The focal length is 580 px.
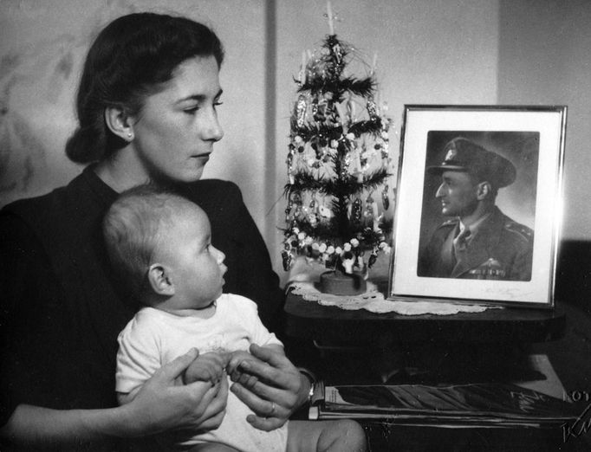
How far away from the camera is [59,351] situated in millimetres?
952

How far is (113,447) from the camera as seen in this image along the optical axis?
94 centimetres

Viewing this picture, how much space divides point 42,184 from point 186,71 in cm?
34

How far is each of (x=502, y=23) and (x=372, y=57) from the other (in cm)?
26

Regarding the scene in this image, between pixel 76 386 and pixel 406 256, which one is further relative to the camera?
pixel 406 256

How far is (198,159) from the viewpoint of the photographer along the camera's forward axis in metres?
1.05

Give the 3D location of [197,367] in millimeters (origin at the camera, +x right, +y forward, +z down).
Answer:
(-153, 907, 221)

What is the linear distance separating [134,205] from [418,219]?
0.55m

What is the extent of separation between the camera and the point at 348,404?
104cm

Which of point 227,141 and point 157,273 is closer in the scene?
point 157,273

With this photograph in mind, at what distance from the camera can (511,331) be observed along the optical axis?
1.06 meters

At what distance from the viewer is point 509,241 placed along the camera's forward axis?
3.62ft

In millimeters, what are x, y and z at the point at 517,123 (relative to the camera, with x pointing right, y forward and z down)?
(424, 1108, -196)

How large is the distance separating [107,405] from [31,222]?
337mm

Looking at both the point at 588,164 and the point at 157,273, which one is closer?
the point at 157,273

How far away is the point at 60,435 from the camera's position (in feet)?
3.07

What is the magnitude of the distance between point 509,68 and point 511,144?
158 millimetres

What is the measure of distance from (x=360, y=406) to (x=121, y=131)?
64 cm

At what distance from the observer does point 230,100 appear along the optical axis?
3.57ft

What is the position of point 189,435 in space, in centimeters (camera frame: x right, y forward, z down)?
(-17, 93, 34)

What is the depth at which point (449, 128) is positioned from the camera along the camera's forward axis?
1.14 meters
